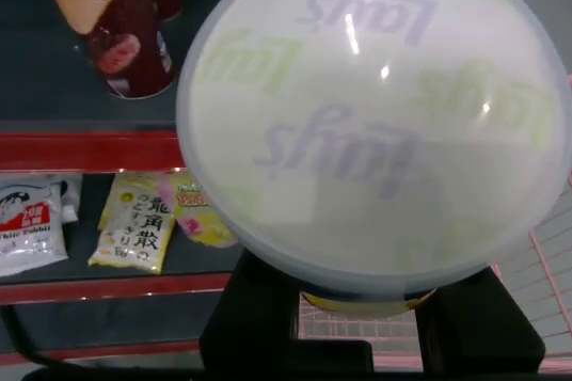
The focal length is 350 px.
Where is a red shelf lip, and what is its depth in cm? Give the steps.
Pixel: (117, 152)
Edges: (82, 132), (83, 171)
Size in pixels = sqrt((83 - 82)^2 + (171 - 132)^2) = 39 px
Actual size ≈ 3.6 cm
Depth = focal length * actual size / size in pixels = 350 * 3.6 / 39 = 32.3 cm
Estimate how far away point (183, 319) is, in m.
1.001
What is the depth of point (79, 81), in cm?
33.4
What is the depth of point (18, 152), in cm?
30.8
